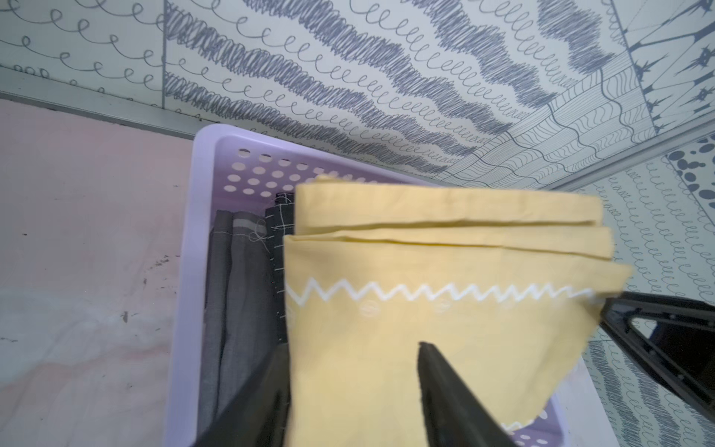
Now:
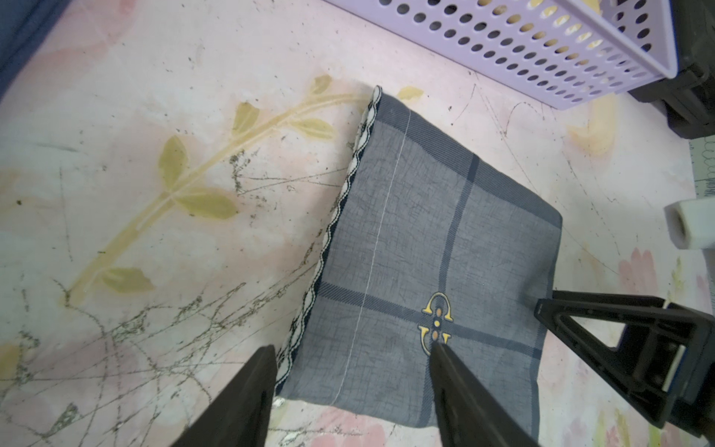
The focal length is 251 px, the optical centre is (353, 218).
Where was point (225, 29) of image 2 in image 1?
out of view
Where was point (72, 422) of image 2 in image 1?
out of view
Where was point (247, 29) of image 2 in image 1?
out of view
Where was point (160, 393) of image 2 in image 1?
out of view
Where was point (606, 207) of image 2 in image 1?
out of view
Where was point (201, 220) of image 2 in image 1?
out of view
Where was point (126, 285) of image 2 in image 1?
out of view
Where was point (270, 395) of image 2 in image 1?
on the gripper
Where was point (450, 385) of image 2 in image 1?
on the gripper
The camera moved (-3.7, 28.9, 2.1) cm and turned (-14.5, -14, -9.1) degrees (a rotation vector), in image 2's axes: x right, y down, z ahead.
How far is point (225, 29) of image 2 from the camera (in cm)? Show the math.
Match in image 1: out of view, so can't triangulate
Depth by eye ≈ 15.0 cm
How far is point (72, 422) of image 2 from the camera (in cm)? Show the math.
Match in image 1: out of view, so can't triangulate
Depth by eye ≈ 10.8 cm
